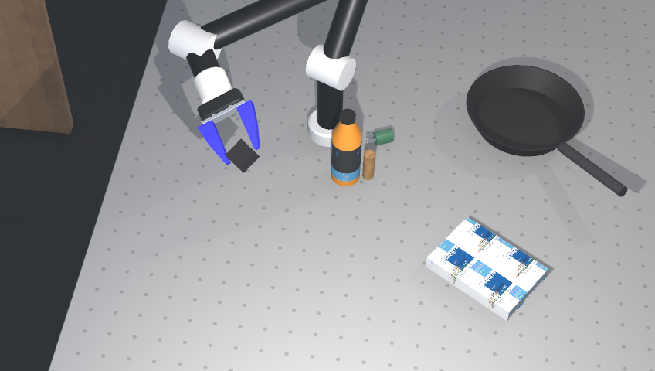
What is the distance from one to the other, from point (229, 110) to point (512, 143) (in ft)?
2.024

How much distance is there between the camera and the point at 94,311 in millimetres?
1990

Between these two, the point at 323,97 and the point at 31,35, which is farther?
the point at 31,35

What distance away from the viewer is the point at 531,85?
2353 mm

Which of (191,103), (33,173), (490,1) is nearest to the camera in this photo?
(191,103)

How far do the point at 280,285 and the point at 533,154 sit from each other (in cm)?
58.3

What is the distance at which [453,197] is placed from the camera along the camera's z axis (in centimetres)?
217.0

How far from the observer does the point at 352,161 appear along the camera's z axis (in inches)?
83.92

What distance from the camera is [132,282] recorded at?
2032 millimetres

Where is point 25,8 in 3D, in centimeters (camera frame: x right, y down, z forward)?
(-83.1, -48.6, 308.1)

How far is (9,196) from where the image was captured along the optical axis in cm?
330.7

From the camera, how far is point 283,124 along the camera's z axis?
2288 millimetres

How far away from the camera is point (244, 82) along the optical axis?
7.754 ft

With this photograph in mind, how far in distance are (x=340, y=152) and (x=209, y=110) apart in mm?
277

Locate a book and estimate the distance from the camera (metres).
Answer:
(487,268), 2.027 metres

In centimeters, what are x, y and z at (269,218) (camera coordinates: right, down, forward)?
(-11.0, 6.3, 213.1)

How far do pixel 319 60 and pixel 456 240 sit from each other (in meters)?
0.425

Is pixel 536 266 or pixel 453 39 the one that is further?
pixel 453 39

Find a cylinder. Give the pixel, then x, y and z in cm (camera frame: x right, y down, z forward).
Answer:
[368,165], at (8.0, -4.0, 215.8)
